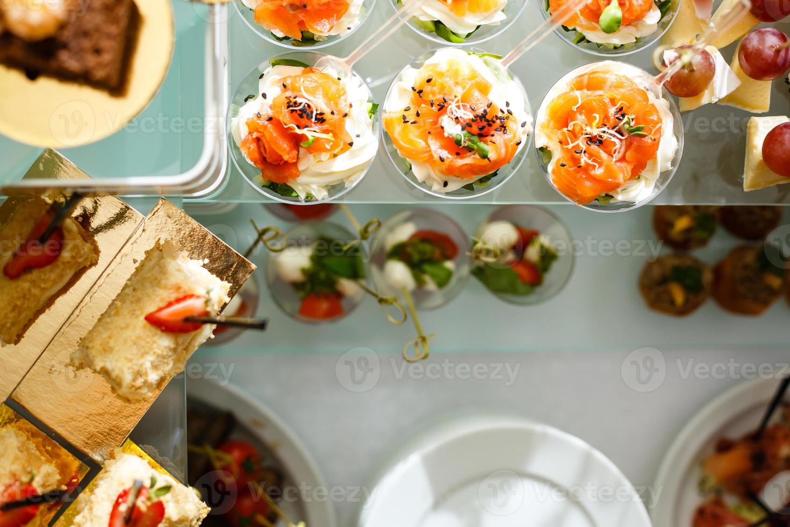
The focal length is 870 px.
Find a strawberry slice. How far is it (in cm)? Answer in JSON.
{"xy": [178, 314], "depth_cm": 42.0}
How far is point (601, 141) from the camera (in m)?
0.43
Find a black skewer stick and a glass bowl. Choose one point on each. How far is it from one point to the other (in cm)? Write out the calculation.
Black skewer stick: pixel (231, 321), depth ≈ 40.4 cm
Glass bowl: pixel (253, 92), depth ≈ 44.3 cm
Offset in the image plane ≈ 11.4 cm
Depth offset = 44.3 - 40.4 = 3.9 cm
Total distance = √(offset in the image plane² + depth offset²) = √(11.4² + 3.9²) = 12.0 cm
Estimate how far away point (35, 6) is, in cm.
36.8
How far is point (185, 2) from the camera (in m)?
0.40
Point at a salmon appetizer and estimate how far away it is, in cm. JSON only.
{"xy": [457, 119], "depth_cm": 42.9}
